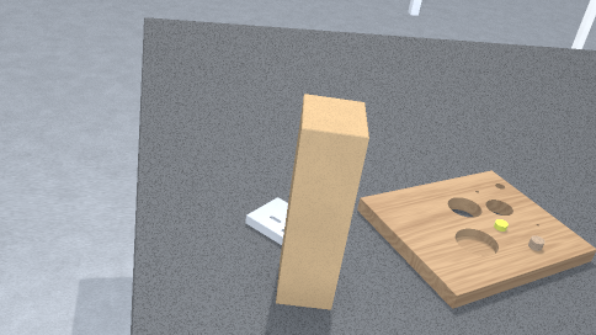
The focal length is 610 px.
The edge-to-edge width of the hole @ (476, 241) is 5.0 centimetres.
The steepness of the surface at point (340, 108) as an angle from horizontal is 0 deg.
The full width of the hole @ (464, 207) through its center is 4.2 centimetres.
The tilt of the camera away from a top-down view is 59 deg.
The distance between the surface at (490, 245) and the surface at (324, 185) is 28.5 centimetres.
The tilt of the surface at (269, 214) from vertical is 88 deg.
